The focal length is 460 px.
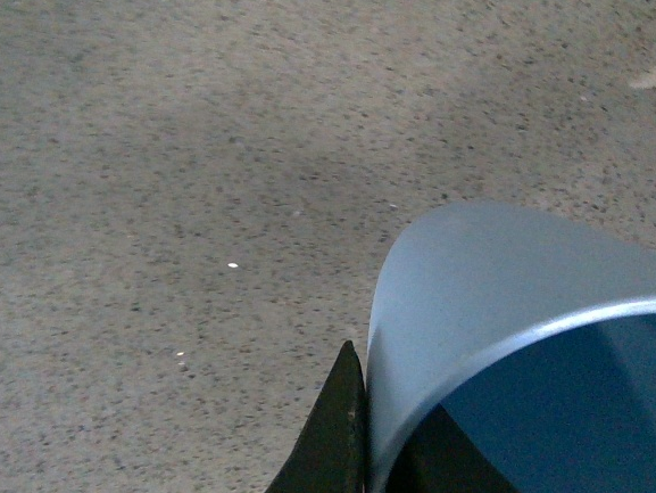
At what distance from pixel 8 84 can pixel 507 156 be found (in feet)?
0.87

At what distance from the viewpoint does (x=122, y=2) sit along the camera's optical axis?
24.2 cm

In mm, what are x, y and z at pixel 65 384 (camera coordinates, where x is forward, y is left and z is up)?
(238, 142, -74)

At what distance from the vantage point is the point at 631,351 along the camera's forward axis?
120 millimetres

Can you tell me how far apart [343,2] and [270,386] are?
0.658ft

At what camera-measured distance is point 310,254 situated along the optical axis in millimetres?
233

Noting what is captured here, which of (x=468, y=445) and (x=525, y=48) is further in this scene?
(x=525, y=48)

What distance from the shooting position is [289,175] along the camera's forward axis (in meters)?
0.23

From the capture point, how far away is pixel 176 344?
236 millimetres

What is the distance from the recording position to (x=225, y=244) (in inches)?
9.27

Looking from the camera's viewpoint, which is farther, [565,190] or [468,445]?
[565,190]

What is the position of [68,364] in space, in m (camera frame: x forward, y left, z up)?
(0.238, 0.140, -0.064)

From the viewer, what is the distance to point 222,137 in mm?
237

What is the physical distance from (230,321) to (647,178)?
219 millimetres

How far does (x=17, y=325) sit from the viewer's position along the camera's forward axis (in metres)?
0.24

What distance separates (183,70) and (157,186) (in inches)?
2.45

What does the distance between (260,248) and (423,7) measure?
0.482ft

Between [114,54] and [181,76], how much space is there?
0.128 feet

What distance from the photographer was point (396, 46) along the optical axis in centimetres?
23.3

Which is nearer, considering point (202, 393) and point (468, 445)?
point (468, 445)

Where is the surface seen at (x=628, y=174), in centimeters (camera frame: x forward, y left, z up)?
(22.3, -14.6, 3.5)
